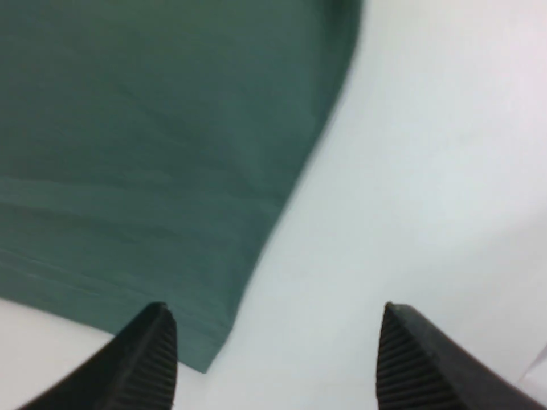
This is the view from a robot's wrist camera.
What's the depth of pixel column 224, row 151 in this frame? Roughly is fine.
Approximately 18 cm.
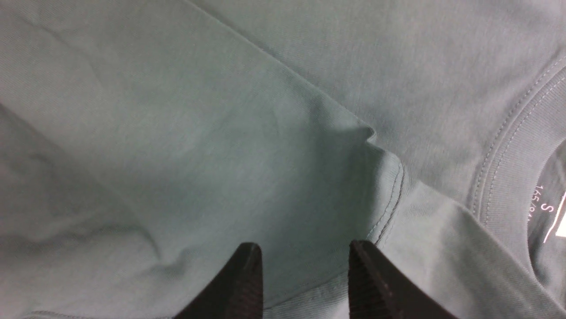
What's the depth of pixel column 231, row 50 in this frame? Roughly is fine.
Approximately 18 cm.
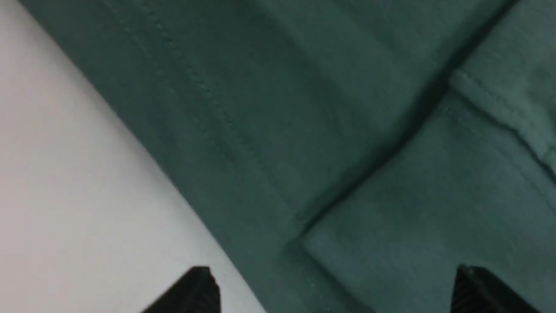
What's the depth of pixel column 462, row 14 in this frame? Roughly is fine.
Approximately 12 cm.
